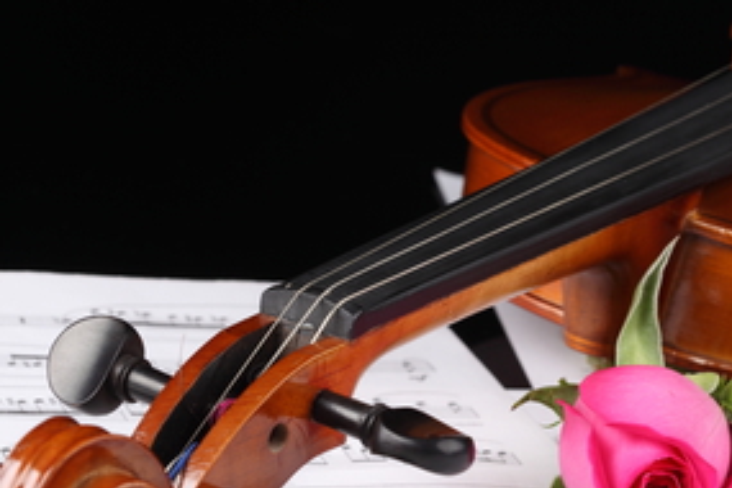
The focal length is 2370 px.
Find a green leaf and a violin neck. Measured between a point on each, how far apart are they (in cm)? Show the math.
Green leaf: at (643, 319), depth ≈ 56.6 cm
Violin neck: at (627, 170), depth ≈ 60.6 cm
Offset in the image plane ≈ 3.9 cm
Depth offset = 60.6 - 56.6 = 4.0 cm
Total distance = √(offset in the image plane² + depth offset²) = √(3.9² + 4.0²) = 5.6 cm
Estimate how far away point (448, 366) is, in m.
0.656
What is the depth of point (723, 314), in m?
0.606
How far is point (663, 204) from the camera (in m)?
0.611
